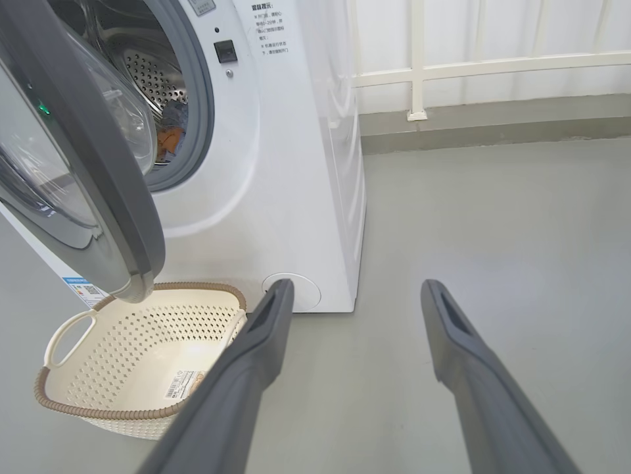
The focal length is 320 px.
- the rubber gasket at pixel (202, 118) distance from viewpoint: 0.425 metres.
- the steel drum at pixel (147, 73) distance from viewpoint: 0.712 metres.
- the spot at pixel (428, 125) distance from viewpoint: 1.080 metres.
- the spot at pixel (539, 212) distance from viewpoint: 0.722 metres.
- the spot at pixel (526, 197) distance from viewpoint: 0.779 metres.
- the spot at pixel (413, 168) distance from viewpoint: 1.016 metres.
